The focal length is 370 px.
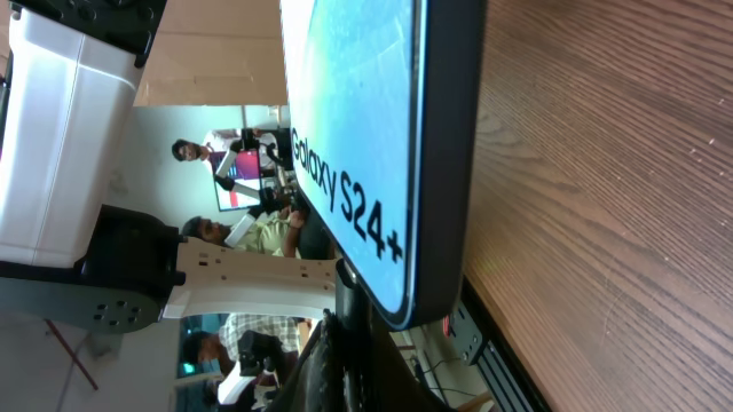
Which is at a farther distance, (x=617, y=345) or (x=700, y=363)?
(x=617, y=345)

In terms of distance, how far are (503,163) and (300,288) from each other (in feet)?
0.837

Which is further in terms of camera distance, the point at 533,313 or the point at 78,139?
the point at 533,313

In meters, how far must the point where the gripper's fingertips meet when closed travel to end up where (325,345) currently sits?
0.020

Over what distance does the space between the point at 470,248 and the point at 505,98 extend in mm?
191

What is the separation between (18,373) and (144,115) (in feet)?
8.378

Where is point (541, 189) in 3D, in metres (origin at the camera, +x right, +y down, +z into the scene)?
(0.169, -0.014, 0.351)

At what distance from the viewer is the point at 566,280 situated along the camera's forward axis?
1.091ft

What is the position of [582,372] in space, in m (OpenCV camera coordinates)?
(0.193, 0.148, 0.323)

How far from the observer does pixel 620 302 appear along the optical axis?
11.15 inches

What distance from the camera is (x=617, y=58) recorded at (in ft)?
0.878

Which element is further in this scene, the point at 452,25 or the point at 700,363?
the point at 700,363

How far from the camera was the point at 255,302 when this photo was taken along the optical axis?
0.371 meters

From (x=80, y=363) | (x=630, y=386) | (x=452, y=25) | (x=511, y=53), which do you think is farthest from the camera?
(x=80, y=363)

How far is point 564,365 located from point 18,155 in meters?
0.447

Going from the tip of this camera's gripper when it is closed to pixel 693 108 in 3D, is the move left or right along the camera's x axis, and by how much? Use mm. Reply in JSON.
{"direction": "right", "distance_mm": 202}

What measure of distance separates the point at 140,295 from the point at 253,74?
62.3cm

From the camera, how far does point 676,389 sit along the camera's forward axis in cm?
25.0

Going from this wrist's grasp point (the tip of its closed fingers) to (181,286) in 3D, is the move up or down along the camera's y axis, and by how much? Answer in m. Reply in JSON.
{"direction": "down", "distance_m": 0.039}

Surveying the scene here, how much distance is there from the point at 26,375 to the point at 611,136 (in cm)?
467.5

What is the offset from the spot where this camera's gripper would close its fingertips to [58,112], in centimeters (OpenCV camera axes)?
(-17.3, -8.7, 11.4)

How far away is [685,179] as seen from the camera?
9.16 inches

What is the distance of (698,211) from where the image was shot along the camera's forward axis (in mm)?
228

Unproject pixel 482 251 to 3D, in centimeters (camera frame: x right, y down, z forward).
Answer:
(14.5, 5.7, 45.0)

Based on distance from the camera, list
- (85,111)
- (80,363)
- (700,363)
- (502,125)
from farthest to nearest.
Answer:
(80,363) → (502,125) → (700,363) → (85,111)

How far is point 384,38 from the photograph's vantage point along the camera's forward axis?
4.8 cm

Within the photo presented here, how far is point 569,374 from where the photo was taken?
33.6cm
